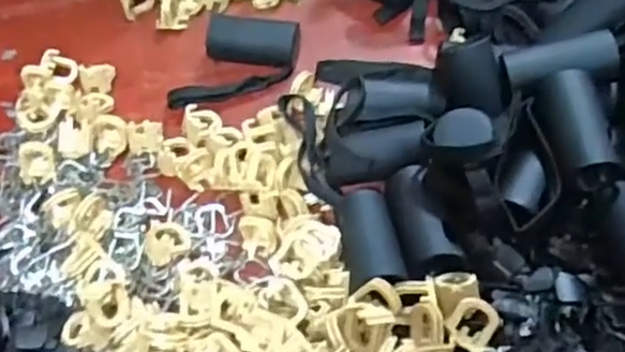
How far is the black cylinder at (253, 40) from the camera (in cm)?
47.7
